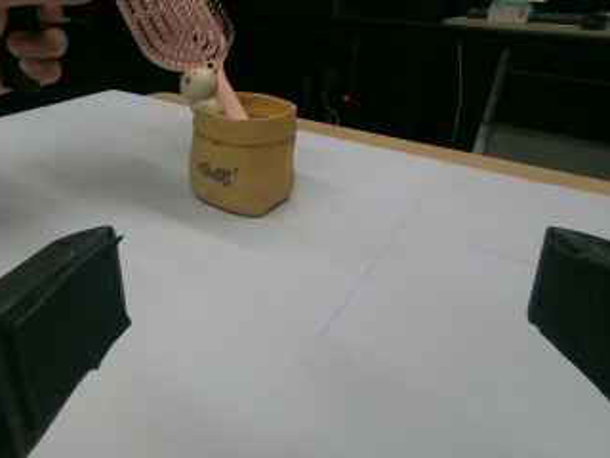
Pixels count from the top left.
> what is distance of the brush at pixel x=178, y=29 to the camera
31 cm or so.
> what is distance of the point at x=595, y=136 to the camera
146 cm or so.
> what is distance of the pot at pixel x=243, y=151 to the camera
29 cm or so.
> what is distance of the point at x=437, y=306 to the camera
24 cm or so.
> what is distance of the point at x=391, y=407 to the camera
18 cm or so.
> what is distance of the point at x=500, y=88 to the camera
153 cm or so.
